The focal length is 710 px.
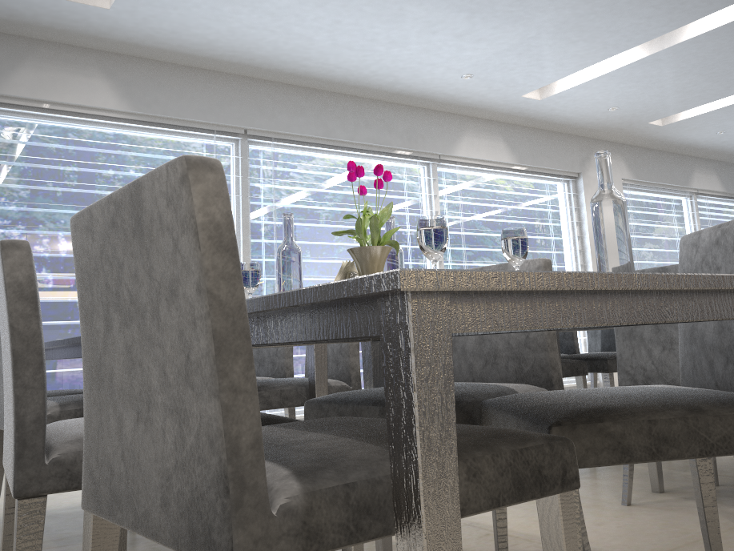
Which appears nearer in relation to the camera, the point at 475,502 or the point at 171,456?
the point at 171,456

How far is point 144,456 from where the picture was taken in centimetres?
79

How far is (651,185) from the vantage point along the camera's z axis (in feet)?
24.9

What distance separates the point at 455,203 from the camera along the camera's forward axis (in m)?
6.16

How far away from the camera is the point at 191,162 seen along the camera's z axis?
0.67 meters

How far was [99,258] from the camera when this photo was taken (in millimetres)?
867

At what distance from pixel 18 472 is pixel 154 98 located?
3.93 meters

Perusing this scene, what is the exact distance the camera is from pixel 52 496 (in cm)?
316

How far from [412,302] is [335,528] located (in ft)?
0.74

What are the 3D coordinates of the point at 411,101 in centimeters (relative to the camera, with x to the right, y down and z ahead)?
(36, -142, 568)

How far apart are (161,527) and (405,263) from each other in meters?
5.08

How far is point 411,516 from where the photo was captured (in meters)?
0.66

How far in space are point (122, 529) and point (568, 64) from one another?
4.52 m

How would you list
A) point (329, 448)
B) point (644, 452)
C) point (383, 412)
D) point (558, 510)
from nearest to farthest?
1. point (329, 448)
2. point (558, 510)
3. point (644, 452)
4. point (383, 412)

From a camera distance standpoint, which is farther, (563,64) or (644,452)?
(563,64)

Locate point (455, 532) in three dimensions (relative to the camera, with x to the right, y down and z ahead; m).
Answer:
(0.08, 0.23, 0.67)

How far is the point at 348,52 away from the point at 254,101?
81 centimetres

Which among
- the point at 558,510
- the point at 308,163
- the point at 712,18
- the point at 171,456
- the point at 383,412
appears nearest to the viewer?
the point at 171,456

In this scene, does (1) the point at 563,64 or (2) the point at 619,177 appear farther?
(2) the point at 619,177

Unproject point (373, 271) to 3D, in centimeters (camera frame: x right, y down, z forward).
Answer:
(1, -1, 132)

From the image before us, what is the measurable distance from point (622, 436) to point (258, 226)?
168 inches

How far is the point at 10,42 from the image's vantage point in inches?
163

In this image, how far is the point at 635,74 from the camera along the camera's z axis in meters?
5.30
